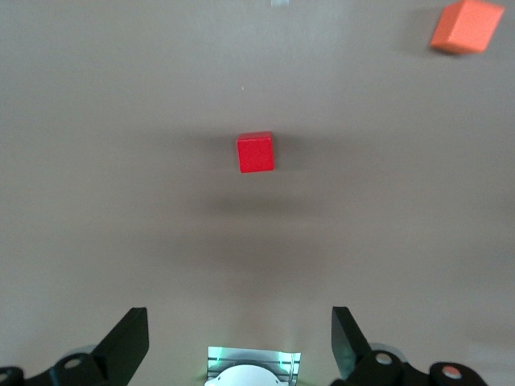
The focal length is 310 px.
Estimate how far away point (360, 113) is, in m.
0.467
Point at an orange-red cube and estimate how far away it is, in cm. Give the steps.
Pixel: (467, 26)
Endpoints: (440, 16), (491, 37)
Span in the image = √((491 - 440)² + (37 - 16)²) = 55 px
Real span ≈ 6.9 cm
Depth = focal length × real span / span in the image = 310 × 6.9 / 55 = 38.9 cm
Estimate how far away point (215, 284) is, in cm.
58.9
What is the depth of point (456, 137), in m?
0.476
